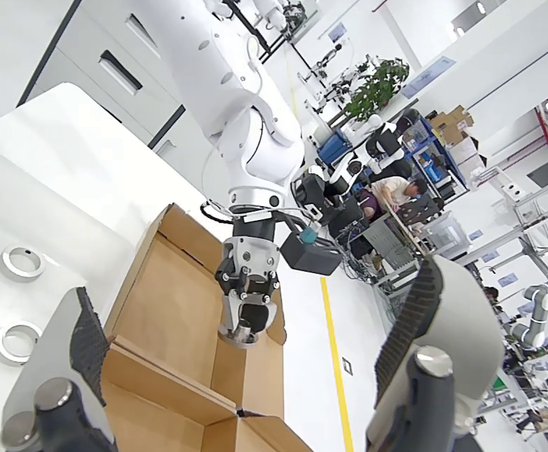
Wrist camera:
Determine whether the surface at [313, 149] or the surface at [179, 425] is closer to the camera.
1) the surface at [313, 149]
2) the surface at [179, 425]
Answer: 2)
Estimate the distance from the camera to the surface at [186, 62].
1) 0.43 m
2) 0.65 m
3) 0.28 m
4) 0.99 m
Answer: 1)
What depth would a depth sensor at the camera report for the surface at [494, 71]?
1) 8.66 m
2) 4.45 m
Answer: 2)
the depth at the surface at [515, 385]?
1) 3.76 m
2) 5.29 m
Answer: 1)
